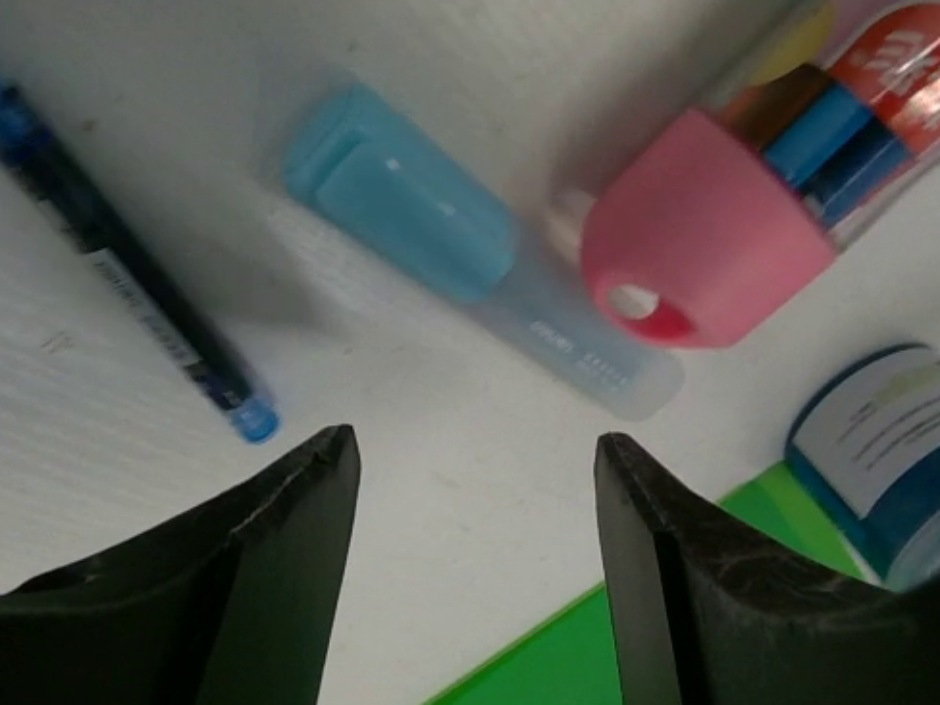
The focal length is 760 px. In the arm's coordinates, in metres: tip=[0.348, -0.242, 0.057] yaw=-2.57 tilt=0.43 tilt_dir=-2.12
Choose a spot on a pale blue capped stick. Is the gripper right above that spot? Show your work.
Pale blue capped stick: at (459, 251)
Going straight down, the gripper lands at: (416, 329)
Error right in the image ≈ 0.006 m
Error up in the image ≈ 0.029 m
Image right, in the arm's axes = (cos(yaw), sin(yaw)) = (cos(-2.57), sin(-2.57)) = (-0.841, -0.541)
Image up, in the arm's axes = (-sin(yaw), cos(yaw)) = (0.541, -0.841)
Move = error right × image right + error up × image up = 0.006 × (-0.841, -0.541) + 0.029 × (0.541, -0.841) = (0.011, -0.028) m
New position = tip + move = (0.348, -0.242) + (0.011, -0.028) = (0.359, -0.270) m
Length of the move = √(0.011² + (-0.028)²) = 0.030 m
Lined up (within 0.02 m)? 0.030 ≥ 0.02, so no
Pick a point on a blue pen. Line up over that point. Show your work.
Blue pen: at (93, 230)
Going straight down, the gripper lands at: (416, 329)
Error right in the image ≈ -0.057 m
Error up in the image ≈ 0.041 m
Image right, in the arm's axes = (cos(yaw), sin(yaw)) = (cos(-2.57), sin(-2.57)) = (-0.841, -0.541)
Image up, in the arm's axes = (-sin(yaw), cos(yaw)) = (0.541, -0.841)
Move = error right × image right + error up × image up = -0.057 × (-0.841, -0.541) + 0.041 × (0.541, -0.841) = (0.070, -0.004) m
New position = tip + move = (0.348, -0.242) + (0.070, -0.004) = (0.418, -0.246) m
Length of the move = √(0.070² + (-0.004)²) = 0.070 m
Lined up before the move (within 0.02 m)? 0.070 ≥ 0.02, so no
